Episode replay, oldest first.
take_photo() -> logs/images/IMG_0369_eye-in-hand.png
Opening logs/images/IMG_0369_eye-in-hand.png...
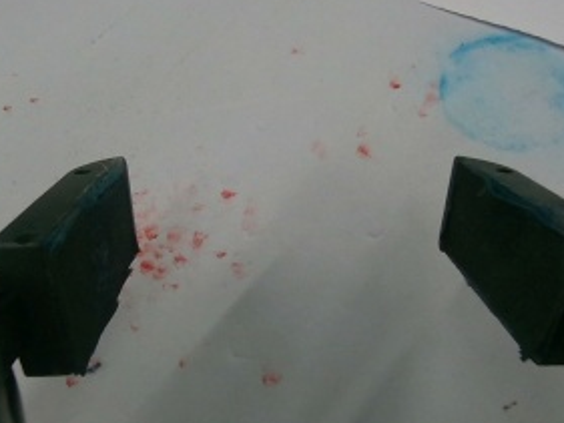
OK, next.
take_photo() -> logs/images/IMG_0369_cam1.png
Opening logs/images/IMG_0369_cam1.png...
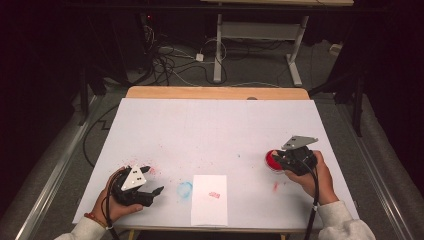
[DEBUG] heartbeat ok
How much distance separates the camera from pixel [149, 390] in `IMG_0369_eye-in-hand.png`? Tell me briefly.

116 millimetres or so.

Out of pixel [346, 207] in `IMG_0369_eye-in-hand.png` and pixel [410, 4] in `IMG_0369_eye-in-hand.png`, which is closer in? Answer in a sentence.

Pretty sure it's pixel [346, 207] in `IMG_0369_eye-in-hand.png`.

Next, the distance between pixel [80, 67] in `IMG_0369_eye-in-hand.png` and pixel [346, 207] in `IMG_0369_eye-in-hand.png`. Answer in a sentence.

It comes to 131 millimetres.

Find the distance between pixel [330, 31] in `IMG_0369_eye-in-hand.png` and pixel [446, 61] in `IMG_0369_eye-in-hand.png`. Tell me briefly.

Around 45 millimetres.

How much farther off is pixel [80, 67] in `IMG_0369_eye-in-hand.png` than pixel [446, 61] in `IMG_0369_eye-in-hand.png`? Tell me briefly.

Roughly 29 millimetres farther from the camera.

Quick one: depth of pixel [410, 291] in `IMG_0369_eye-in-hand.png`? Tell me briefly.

Maybe 118 millimetres.

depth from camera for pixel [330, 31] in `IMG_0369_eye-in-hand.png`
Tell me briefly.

Looks like 169 millimetres.

